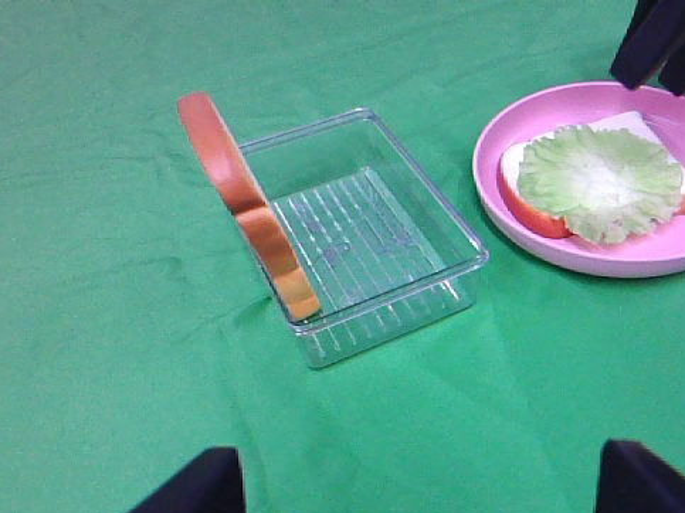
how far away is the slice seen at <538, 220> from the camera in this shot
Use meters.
0.492 m
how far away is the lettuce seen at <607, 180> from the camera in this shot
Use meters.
0.510 m
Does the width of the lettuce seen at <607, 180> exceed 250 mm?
Nope
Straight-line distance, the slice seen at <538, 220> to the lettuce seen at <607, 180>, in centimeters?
6.4 cm
